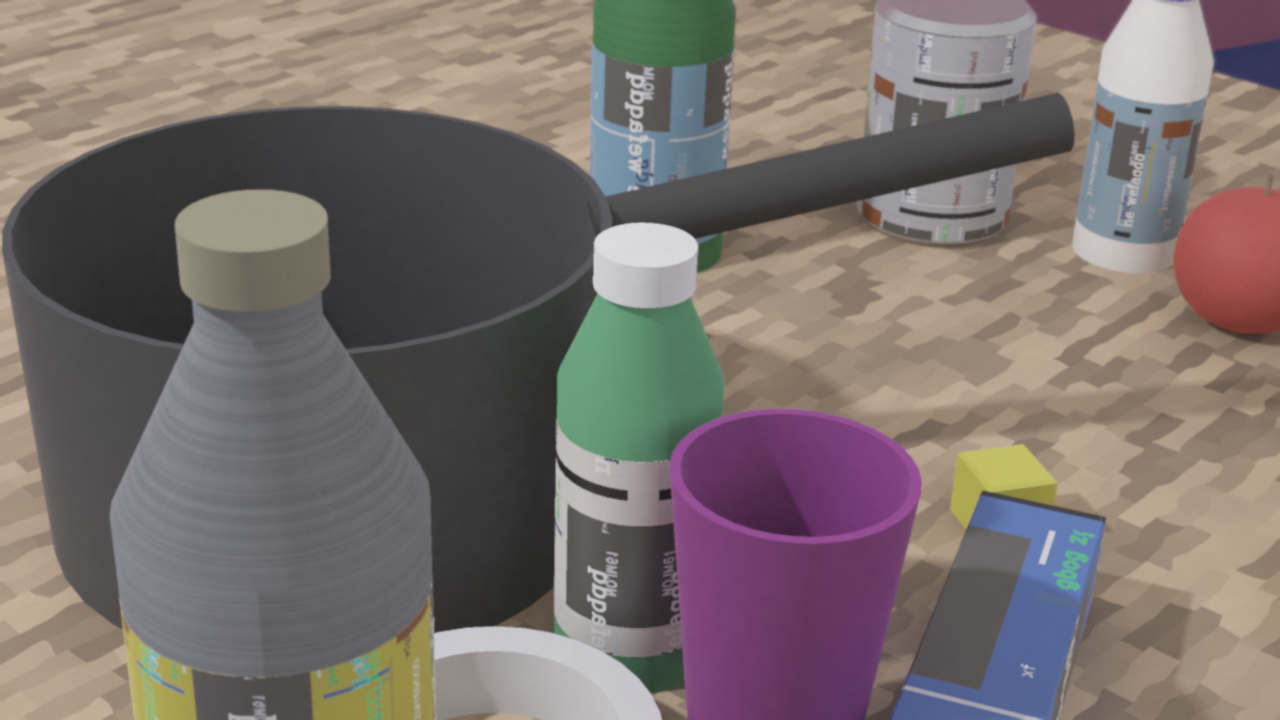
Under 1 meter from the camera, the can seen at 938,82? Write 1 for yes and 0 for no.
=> 1
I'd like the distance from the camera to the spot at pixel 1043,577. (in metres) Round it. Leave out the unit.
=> 0.59
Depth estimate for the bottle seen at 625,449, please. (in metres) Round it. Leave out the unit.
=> 0.55
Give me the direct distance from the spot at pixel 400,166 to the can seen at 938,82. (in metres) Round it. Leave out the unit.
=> 0.27
